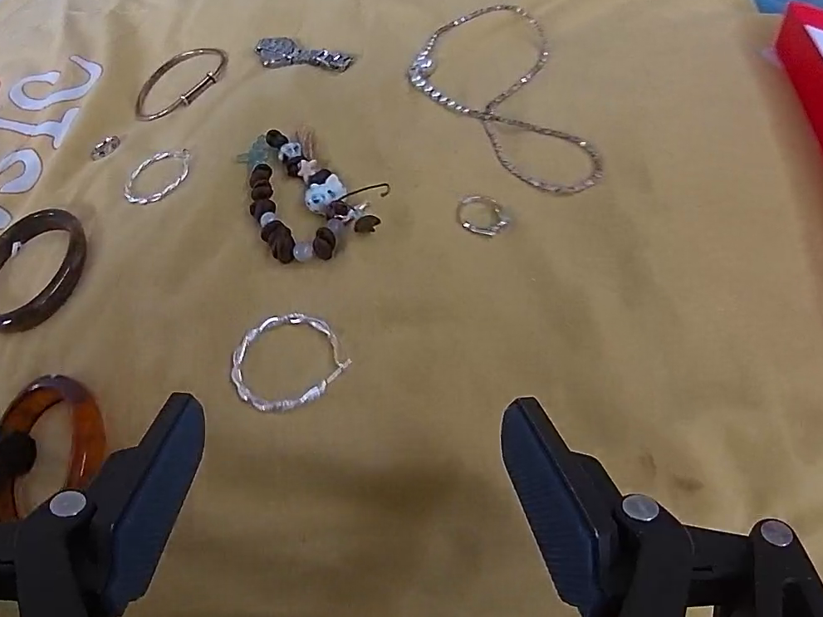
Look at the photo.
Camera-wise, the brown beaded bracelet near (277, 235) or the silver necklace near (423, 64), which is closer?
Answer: The brown beaded bracelet.
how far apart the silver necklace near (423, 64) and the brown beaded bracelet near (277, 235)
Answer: ~12.6 cm.
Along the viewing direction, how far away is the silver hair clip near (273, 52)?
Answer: ~28.9 cm.
